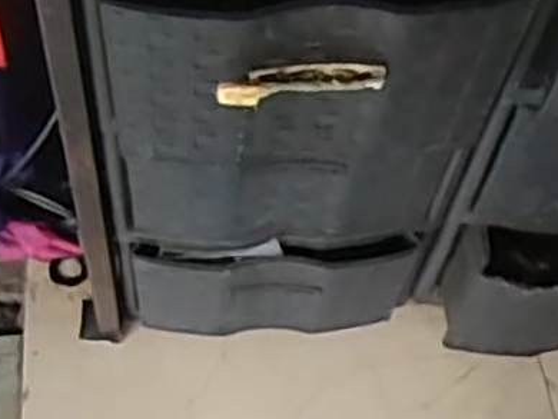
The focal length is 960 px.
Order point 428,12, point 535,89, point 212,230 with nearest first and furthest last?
point 428,12, point 535,89, point 212,230

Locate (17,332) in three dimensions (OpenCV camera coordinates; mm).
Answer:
(-311, 147, 1128)

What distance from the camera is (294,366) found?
112.4cm

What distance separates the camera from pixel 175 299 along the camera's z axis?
1039mm

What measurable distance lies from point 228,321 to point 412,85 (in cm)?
47.5

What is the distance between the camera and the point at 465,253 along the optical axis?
1032mm

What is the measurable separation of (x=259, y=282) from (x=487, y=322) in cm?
25.5

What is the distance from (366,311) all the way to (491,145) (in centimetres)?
29.3

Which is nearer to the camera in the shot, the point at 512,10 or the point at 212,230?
the point at 512,10

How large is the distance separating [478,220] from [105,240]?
1.249 feet

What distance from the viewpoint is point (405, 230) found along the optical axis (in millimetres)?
992

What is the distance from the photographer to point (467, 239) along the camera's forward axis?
102.8 cm

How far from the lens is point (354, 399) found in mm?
1112

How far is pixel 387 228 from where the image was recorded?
97.5 centimetres

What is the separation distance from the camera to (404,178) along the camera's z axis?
0.900m

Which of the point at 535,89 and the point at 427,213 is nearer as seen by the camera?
the point at 535,89

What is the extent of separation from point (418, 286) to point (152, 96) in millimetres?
559

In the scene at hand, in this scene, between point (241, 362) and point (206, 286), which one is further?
point (241, 362)

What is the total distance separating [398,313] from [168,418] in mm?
300

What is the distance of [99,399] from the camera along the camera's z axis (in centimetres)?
108.9

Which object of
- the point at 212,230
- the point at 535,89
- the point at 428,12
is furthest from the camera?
the point at 212,230

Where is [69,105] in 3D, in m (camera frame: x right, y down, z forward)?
(-0.167, -0.083, 0.750)

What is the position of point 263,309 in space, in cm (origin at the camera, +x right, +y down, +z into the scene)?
(-1.7, 11.2, 108.1)
